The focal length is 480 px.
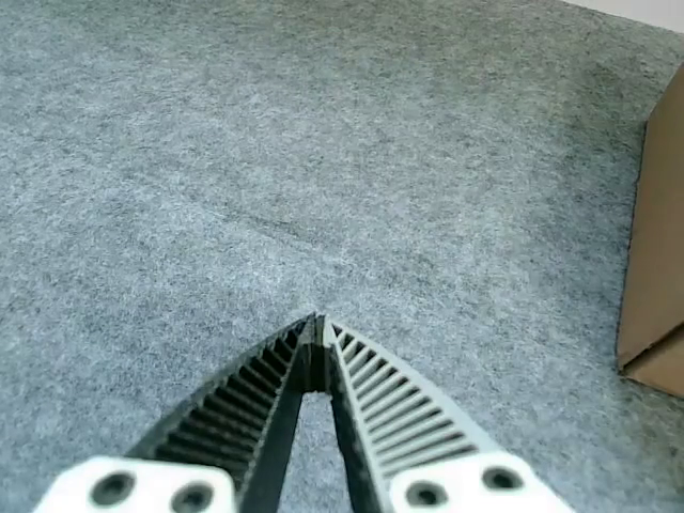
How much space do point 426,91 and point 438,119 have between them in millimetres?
25

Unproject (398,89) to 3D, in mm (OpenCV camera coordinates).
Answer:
(33, -100, 291)

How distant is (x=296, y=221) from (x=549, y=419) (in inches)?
5.29

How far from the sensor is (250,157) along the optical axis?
0.250 m

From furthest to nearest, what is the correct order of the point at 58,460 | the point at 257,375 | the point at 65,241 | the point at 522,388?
the point at 65,241
the point at 522,388
the point at 58,460
the point at 257,375

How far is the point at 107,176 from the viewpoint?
0.773ft

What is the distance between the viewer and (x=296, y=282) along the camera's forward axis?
208mm

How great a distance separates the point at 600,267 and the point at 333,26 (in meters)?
0.225

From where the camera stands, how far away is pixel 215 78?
0.936ft

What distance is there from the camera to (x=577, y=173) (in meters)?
0.258

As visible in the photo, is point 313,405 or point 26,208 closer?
point 313,405

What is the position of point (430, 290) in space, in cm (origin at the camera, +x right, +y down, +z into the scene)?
(3.8, 1.5, 21.1)

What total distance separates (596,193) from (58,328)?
25.7cm

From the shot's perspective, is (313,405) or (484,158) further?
(484,158)

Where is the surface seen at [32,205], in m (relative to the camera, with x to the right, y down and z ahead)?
(-0.142, -0.023, 0.222)

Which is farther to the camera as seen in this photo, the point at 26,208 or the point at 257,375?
the point at 26,208

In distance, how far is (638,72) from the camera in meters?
0.315

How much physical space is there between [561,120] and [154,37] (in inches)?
9.97

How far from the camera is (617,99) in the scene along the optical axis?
29.7 centimetres

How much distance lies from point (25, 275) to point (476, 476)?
201 millimetres

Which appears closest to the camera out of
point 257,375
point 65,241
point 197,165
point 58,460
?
point 257,375

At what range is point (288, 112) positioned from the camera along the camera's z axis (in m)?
0.272

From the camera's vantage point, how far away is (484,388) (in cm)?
18.6
